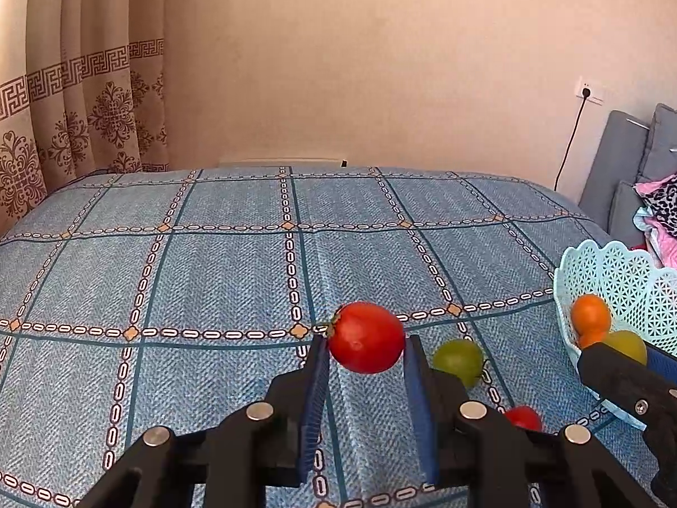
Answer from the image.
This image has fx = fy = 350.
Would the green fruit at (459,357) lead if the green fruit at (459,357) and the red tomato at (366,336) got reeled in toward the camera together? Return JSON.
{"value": "no"}
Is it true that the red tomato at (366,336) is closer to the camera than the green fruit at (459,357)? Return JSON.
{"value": "yes"}
